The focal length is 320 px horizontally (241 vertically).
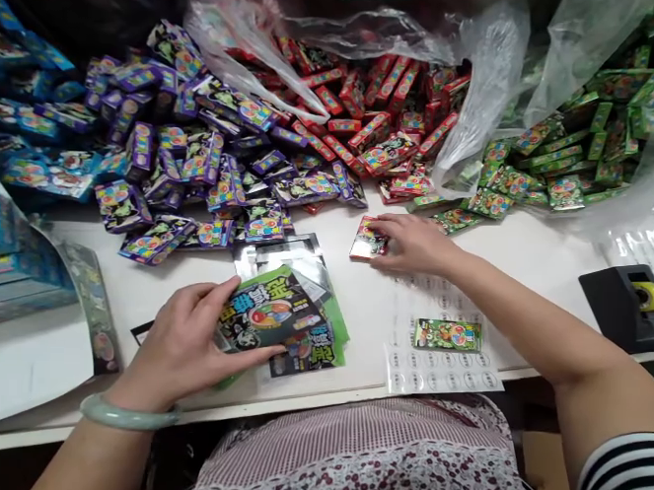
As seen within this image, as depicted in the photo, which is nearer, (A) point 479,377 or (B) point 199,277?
(A) point 479,377

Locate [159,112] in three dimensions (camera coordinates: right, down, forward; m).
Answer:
(-0.200, -0.215, 0.465)

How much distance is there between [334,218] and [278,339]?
239mm

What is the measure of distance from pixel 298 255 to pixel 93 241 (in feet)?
0.829

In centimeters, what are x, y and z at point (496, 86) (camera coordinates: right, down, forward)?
(18.0, -22.2, 32.5)

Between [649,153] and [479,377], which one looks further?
[649,153]

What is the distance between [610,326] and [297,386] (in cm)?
41.9

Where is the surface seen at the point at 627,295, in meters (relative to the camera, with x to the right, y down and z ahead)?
(0.386, 0.085, 0.338)

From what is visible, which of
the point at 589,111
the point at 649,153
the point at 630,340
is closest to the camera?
the point at 630,340

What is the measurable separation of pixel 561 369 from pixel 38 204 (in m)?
0.650

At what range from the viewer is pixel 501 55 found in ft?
1.068

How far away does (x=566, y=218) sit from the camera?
1.461ft

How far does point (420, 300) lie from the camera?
39.7 cm

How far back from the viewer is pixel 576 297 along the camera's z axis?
1.320ft

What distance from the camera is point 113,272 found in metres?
0.445

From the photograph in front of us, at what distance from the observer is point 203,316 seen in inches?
11.61

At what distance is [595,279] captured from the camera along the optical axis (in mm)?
381

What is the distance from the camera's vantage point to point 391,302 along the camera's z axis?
400mm

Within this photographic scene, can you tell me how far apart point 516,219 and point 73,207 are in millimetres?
612

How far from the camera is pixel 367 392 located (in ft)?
1.115

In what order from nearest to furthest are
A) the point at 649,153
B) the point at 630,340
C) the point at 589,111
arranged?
1. the point at 630,340
2. the point at 649,153
3. the point at 589,111

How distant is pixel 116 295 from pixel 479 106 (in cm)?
50.5
